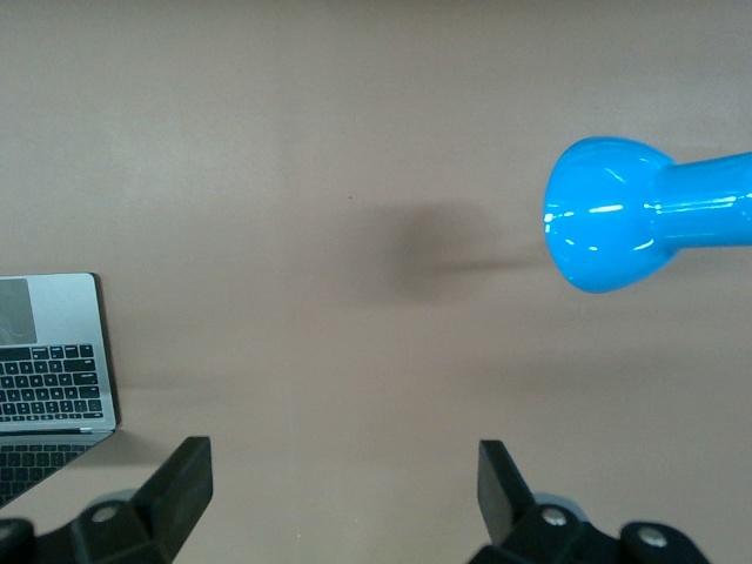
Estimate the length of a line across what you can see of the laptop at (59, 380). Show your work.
Actual span ≈ 23.2 cm
Endpoints: (59, 274), (59, 468)
Span in the image = 468 - 274 = 194 px
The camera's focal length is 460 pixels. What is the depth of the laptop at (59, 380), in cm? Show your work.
Distance = focal length × actual span / span in the image = 460 × 23.2 / 194 = 55.0 cm
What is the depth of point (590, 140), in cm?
33.4
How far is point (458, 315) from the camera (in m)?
0.581
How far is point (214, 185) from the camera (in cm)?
55.8
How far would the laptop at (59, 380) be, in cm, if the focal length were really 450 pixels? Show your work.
Distance = focal length × actual span / span in the image = 450 × 23.2 / 194 = 53.8 cm
